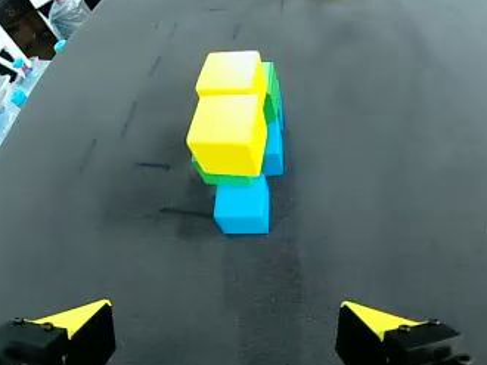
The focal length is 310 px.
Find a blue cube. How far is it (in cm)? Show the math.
Pixel: (241, 212)
Endpoints: (216, 205), (269, 205)
Apparent span = 269 - 216 = 53 px
Real span: about 3.2 cm
Distance from the camera = focal length * real span / apparent span = 310 * 3.2 / 53 = 18.7 cm
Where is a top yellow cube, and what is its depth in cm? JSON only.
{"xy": [230, 71], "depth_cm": 15.6}
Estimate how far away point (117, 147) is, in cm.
27.4
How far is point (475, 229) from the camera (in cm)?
16.7
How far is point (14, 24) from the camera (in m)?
1.305
